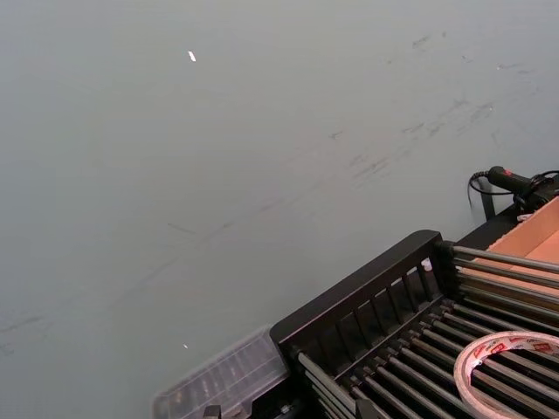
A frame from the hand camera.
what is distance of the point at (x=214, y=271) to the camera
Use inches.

18.3 in

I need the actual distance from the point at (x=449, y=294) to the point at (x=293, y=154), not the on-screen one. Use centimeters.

26.7 cm

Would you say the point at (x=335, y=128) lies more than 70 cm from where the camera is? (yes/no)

No

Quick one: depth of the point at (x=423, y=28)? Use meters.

0.472 m

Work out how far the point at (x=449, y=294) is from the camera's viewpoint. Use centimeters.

43.7 cm

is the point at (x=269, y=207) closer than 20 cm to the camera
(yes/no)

No

